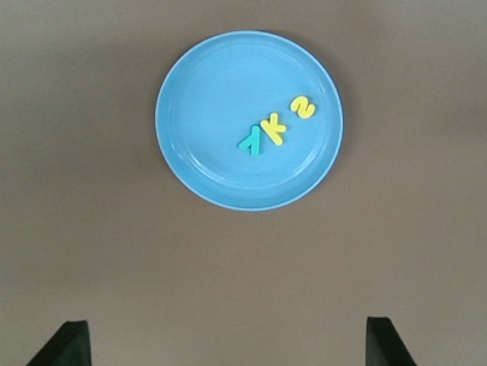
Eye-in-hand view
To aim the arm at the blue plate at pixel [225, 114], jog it 2.8 cm left and 7.1 cm up.
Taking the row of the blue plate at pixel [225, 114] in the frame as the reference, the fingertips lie below it.
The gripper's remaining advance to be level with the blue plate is 34.8 cm.
